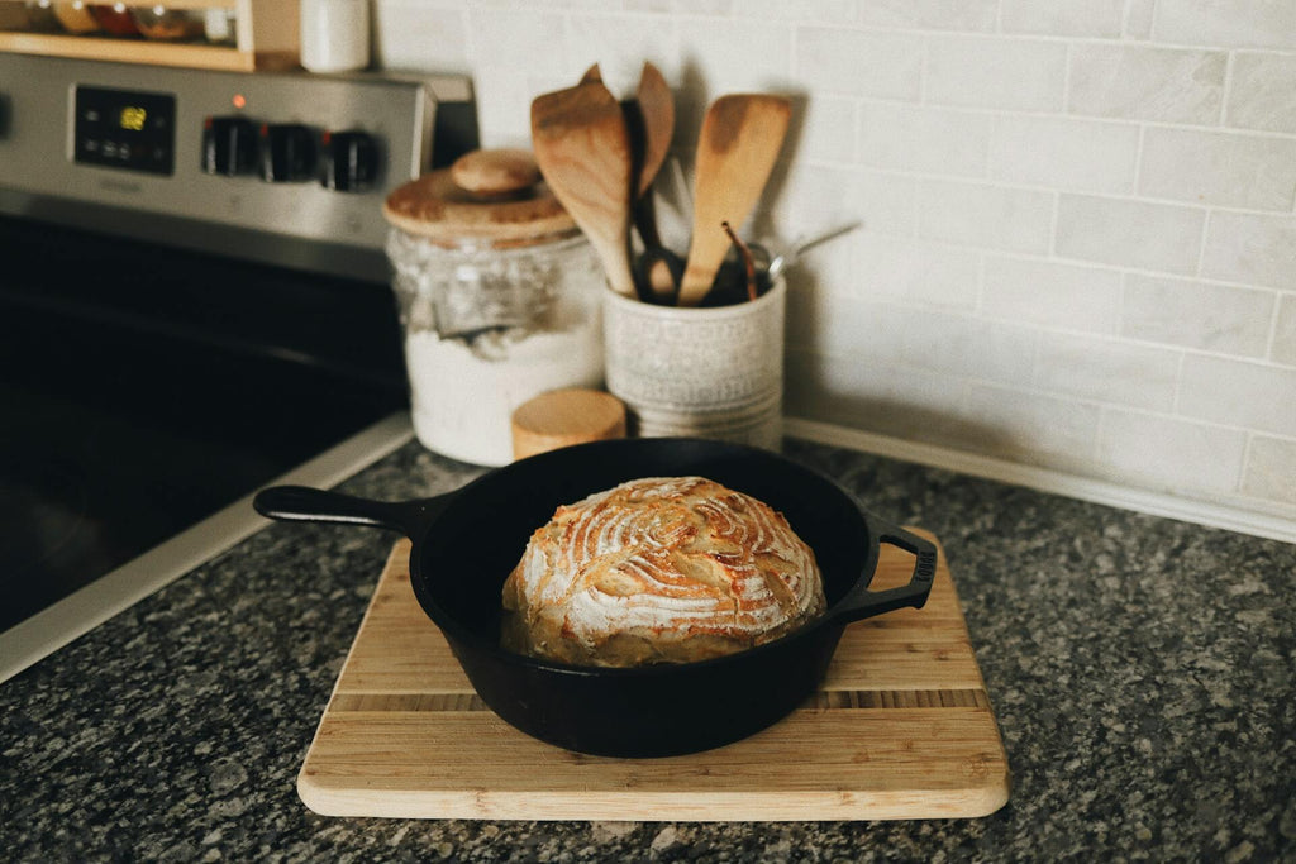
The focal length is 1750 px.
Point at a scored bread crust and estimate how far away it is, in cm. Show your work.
Position in the image: (660, 578)
Edge pixels: (504, 593), (813, 559)
Apparent size = sqrt((813 - 504)**2 + (593 - 559)**2) = 311 px
Actual size ~ 18.3 cm
Depth = focal length * actual size / apparent size = 1750 * 18.3 / 311 = 103.0 cm
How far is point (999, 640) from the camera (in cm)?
111.9
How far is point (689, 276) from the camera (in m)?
1.258
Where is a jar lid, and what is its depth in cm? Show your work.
Position in the image: (481, 203)
Edge pixels: (382, 205), (561, 205)
Apparent size = 561 - 382 = 179 px
Actual size ~ 13.1 cm
Depth = focal length * actual size / apparent size = 1750 * 13.1 / 179 = 128.1 cm
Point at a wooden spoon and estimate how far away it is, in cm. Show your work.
Position in the image: (652, 163)
Edge pixels: (649, 62), (657, 299)
Apparent size = sqrt((657 - 649)**2 + (299 - 62)**2) = 237 px
Actual size ~ 17.4 cm
Depth = focal length * actual size / apparent size = 1750 * 17.4 / 237 = 128.5 cm
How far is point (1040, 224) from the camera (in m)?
1.228
